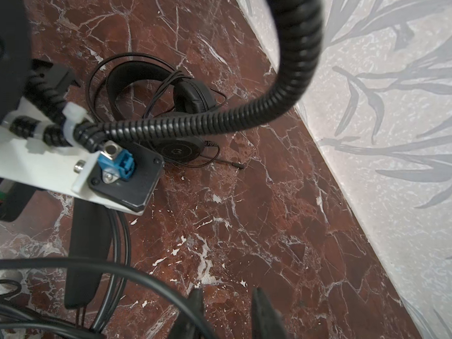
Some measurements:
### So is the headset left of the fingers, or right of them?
left

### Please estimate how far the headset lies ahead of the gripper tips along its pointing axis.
33.2 centimetres

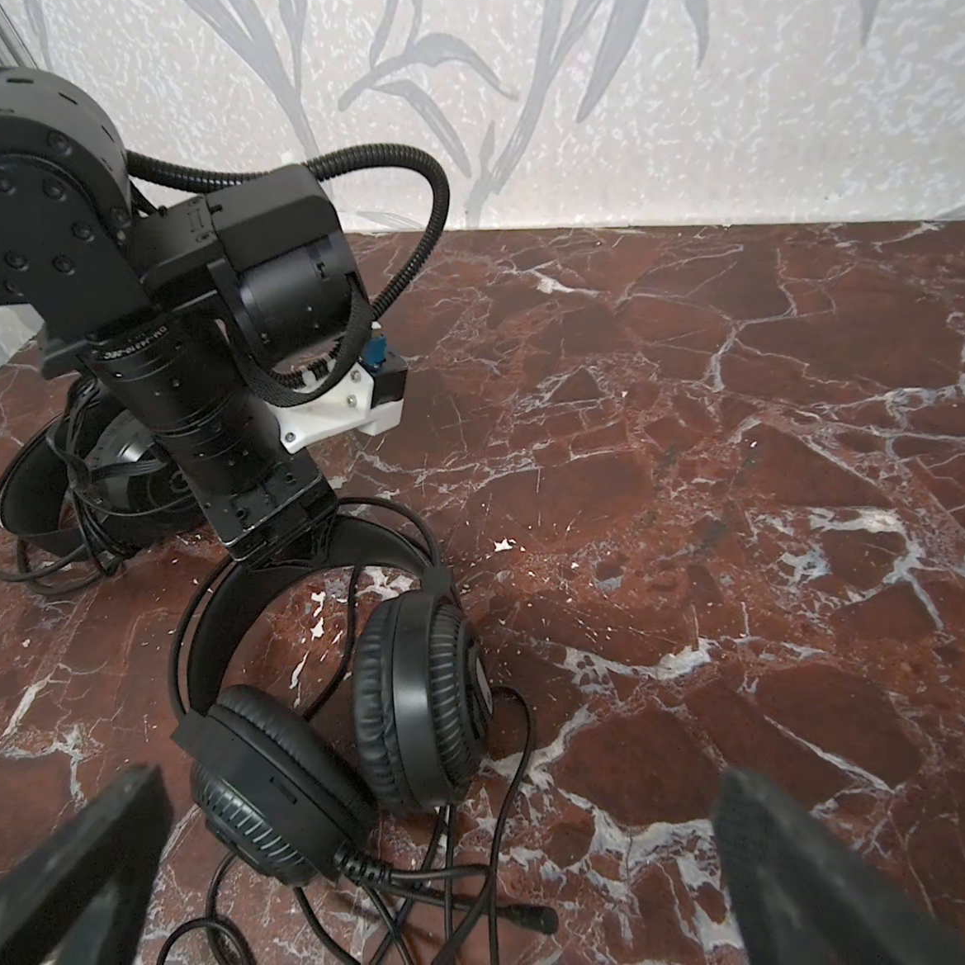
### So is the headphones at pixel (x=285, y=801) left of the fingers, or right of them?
left

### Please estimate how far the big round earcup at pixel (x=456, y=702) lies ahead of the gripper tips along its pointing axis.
11.7 centimetres

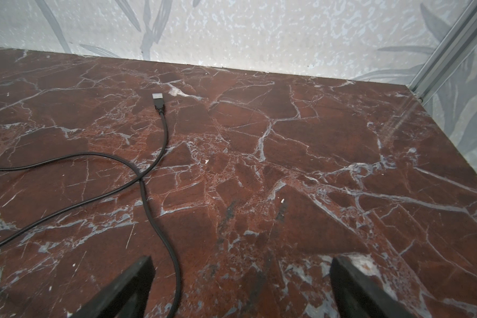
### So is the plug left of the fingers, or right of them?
left

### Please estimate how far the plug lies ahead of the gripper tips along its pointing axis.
25.5 centimetres

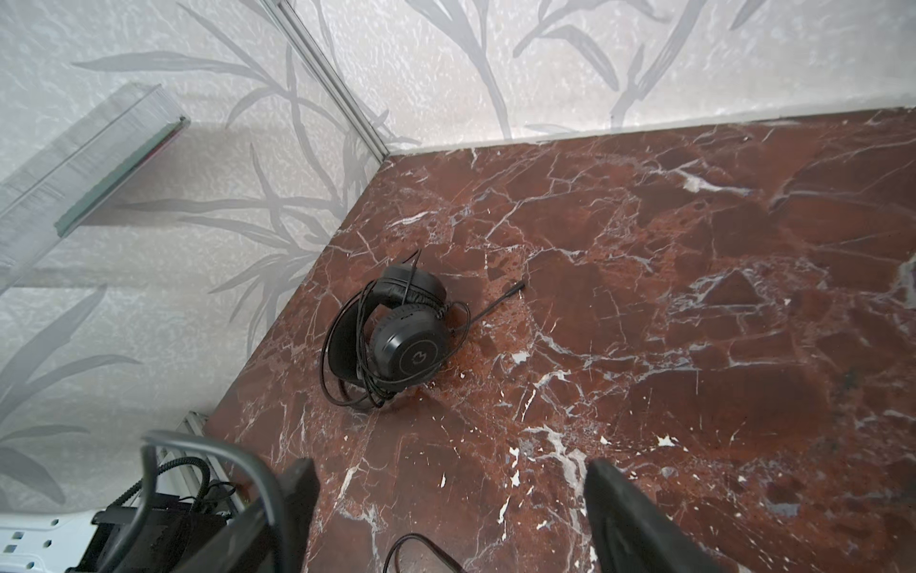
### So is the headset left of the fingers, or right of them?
left

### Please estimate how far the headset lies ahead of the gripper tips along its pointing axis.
24.1 centimetres

